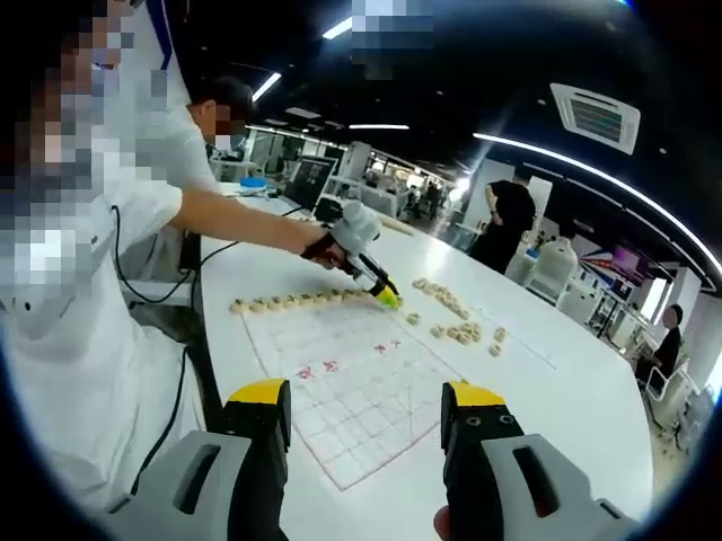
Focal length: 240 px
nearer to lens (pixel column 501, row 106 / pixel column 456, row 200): pixel column 501, row 106
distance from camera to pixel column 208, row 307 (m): 0.3
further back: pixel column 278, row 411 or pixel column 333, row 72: pixel column 333, row 72
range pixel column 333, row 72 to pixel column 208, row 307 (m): 4.1
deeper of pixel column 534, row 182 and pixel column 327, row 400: pixel column 534, row 182
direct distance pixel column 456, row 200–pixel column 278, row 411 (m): 5.3
